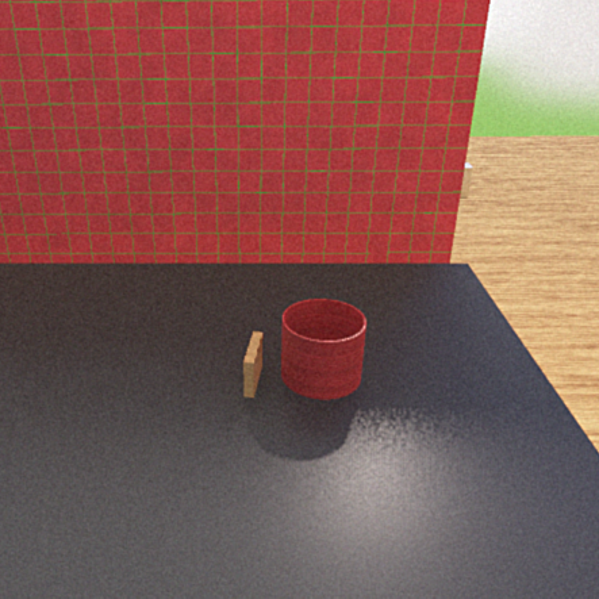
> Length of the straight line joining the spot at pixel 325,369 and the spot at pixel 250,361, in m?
0.098 m
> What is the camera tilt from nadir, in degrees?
61°
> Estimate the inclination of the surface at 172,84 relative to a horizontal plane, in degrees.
90°
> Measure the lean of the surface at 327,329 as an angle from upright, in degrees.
0°
